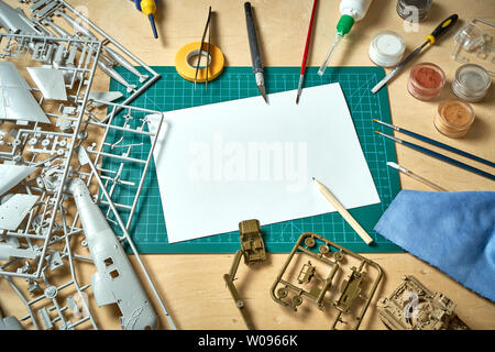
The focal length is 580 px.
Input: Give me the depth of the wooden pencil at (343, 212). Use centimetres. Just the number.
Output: 81.7
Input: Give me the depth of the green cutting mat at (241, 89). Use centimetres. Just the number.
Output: 88.9
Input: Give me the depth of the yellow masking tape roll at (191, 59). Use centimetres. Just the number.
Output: 90.0
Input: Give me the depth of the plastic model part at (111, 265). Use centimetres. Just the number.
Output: 76.0
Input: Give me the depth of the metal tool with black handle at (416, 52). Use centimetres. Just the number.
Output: 89.4
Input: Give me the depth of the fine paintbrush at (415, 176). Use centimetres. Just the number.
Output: 84.0
